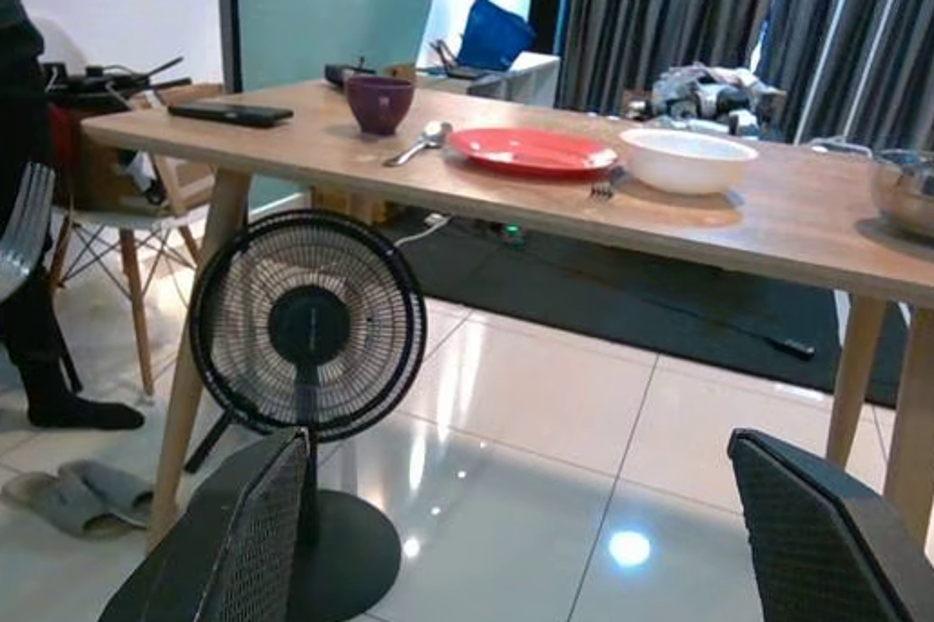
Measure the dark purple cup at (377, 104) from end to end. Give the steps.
Real span: about 8.1 cm
Endpoints: (348, 101), (409, 109)
Span in the image = sqrt((409 - 348)^2 + (109 - 101)^2) = 62 px
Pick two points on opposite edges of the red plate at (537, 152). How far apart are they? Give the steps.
Real span: about 19.8 cm
Endpoints: (453, 147), (616, 157)
Span in the image = sqrt((616 - 453)^2 + (157 - 147)^2) = 163 px
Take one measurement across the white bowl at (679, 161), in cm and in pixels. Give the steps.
Real span: about 12.5 cm
Endpoints: (631, 155), (744, 171)
Span in the image = sqrt((744 - 631)^2 + (171 - 155)^2) = 114 px
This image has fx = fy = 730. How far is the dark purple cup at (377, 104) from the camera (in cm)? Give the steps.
Depth = focal length * real span / span in the image = 730 * 8.1 / 62 = 95.4 cm
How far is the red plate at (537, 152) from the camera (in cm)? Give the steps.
Depth = focal length * real span / span in the image = 730 * 19.8 / 163 = 88.7 cm
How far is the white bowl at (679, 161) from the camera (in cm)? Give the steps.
Depth = focal length * real span / span in the image = 730 * 12.5 / 114 = 80.0 cm
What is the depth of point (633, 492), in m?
1.410
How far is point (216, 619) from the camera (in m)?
0.072
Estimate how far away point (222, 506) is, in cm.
8.2
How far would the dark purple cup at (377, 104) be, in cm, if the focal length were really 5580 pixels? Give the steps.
Depth = focal length * real span / span in the image = 5580 * 8.1 / 62 = 729.0 cm
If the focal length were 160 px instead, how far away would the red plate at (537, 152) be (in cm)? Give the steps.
Depth = focal length * real span / span in the image = 160 * 19.8 / 163 = 19.4 cm
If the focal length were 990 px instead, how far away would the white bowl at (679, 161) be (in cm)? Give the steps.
Depth = focal length * real span / span in the image = 990 * 12.5 / 114 = 108.6 cm
